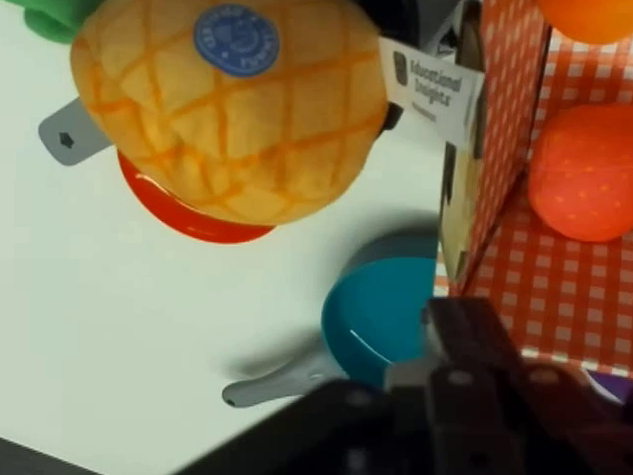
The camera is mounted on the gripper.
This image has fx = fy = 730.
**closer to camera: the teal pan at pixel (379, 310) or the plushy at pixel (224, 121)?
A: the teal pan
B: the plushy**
B: the plushy

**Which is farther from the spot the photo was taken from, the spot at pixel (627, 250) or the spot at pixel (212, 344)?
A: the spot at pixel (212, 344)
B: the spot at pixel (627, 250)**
A: the spot at pixel (212, 344)

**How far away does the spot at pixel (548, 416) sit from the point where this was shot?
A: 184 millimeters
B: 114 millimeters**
B: 114 millimeters

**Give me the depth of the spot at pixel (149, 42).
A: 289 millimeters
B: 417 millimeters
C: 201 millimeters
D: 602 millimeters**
C: 201 millimeters

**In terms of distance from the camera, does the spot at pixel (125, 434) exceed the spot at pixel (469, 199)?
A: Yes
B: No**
A: Yes

